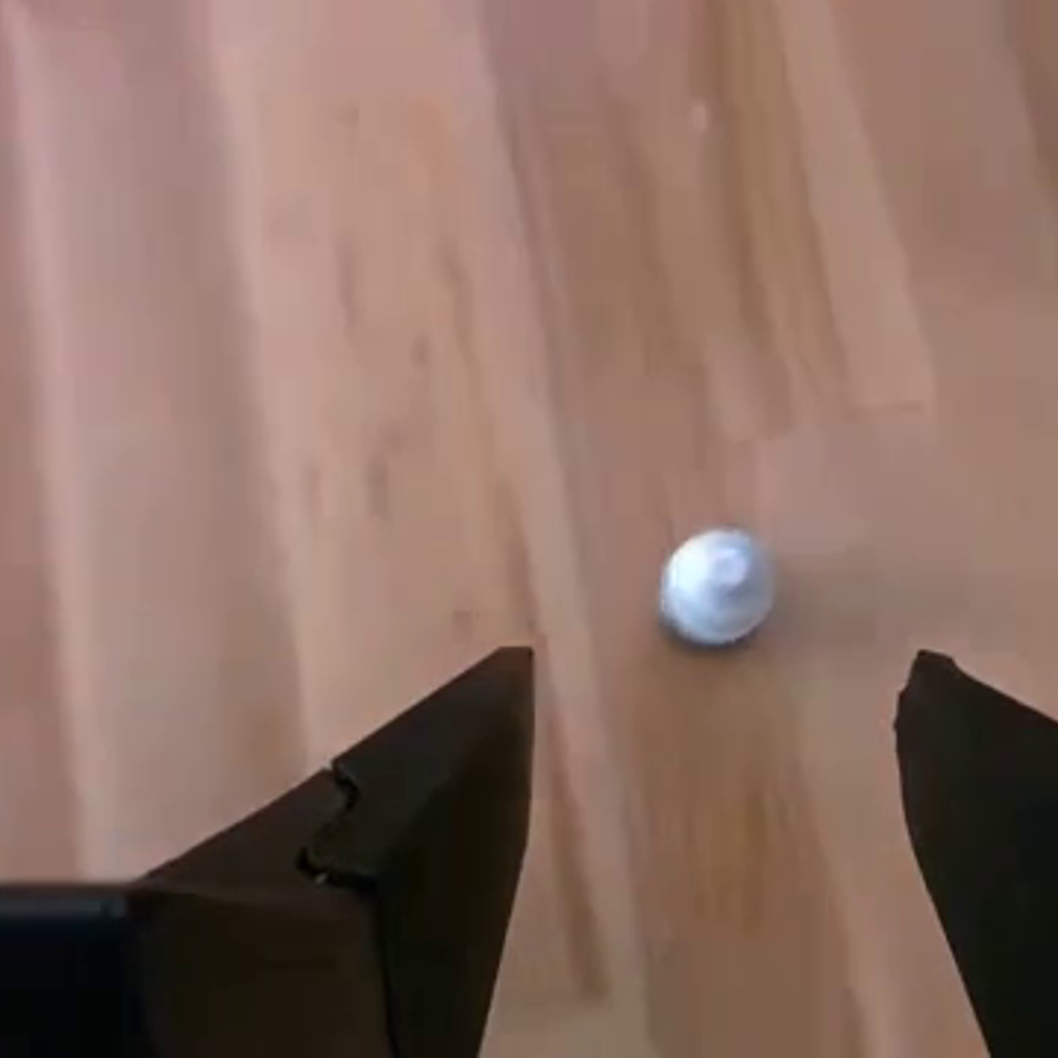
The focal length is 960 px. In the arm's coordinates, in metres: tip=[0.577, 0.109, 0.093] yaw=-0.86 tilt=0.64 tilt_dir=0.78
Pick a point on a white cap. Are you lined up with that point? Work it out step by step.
White cap: at (715, 583)
Where the gripper would land if it went straight down: (725, 746)
Gap right in the image: about -0.002 m
Gap up in the image: about 0.020 m
Image right, in the arm's axes = (cos(yaw), sin(yaw)) = (cos(-0.86), sin(-0.86)) = (0.652, -0.758)
Image up, in the arm's axes = (-sin(yaw), cos(yaw)) = (0.758, 0.652)
Move = gap right * image right + gap up * image up = -0.002 * (0.652, -0.758) + 0.020 * (0.758, 0.652) = (0.014, 0.015) m
Target = tip + move = (0.577, 0.109) + (0.014, 0.015) = (0.591, 0.124) m
Distance to move = sqrt(0.014^2 + 0.015^2) = 0.021 m
Lined up (within 0.02 m)? 0.021 >= 0.02, so no
